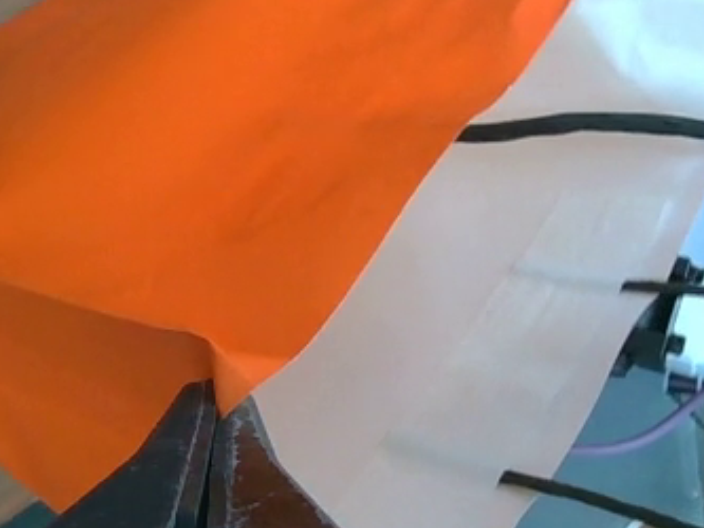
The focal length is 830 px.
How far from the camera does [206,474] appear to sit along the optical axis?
3.76 inches

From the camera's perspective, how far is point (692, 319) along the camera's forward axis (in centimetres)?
53.0

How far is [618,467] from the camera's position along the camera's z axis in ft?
2.79

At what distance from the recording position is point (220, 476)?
0.09 m

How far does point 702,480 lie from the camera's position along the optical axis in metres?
1.02

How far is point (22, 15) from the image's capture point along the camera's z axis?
1.178 ft

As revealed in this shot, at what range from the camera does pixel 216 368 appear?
5.10 inches

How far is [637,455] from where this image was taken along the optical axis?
34.57 inches

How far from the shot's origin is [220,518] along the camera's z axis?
3.22 inches
